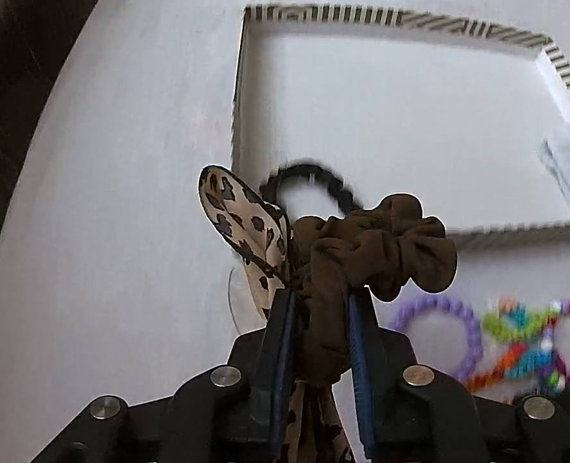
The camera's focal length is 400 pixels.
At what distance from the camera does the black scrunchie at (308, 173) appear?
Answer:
26.4 cm
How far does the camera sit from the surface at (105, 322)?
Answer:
22.9 cm
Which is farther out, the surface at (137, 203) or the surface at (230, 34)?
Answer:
The surface at (230, 34)
